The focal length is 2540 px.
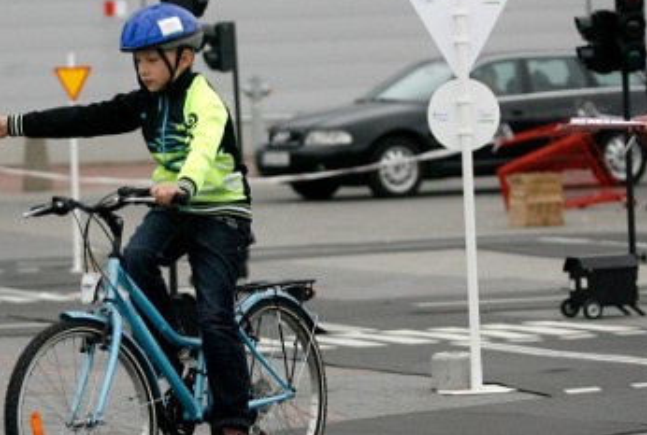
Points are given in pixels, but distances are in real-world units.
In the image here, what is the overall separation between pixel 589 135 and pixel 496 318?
13.7 metres

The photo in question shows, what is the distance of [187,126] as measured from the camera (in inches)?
374

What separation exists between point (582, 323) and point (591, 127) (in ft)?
28.6

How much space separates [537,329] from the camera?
17343 mm

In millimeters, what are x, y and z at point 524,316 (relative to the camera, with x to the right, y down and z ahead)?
(1454, 717, 18453)

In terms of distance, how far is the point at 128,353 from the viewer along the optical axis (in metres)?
9.37

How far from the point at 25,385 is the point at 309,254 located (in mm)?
16419

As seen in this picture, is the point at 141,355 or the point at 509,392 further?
the point at 509,392

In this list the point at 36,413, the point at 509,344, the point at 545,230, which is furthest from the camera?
the point at 545,230

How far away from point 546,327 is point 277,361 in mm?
7459

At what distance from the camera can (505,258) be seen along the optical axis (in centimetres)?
2431

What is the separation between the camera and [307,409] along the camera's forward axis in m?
10.3

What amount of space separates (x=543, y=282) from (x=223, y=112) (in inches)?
480

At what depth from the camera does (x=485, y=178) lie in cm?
3682

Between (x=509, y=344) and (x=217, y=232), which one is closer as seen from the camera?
(x=217, y=232)

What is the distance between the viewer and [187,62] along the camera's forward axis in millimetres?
9565

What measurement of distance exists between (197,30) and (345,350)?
690 cm

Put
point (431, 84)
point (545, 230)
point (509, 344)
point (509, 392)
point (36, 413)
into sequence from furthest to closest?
point (431, 84) → point (545, 230) → point (509, 344) → point (509, 392) → point (36, 413)

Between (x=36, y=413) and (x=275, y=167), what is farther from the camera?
(x=275, y=167)

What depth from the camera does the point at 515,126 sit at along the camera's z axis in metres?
32.6

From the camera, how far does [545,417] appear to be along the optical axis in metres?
12.1

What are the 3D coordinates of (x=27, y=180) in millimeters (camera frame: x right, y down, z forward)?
(-4255, -537, 36375)

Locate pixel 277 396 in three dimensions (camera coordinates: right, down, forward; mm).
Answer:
(-182, 711, 10072)
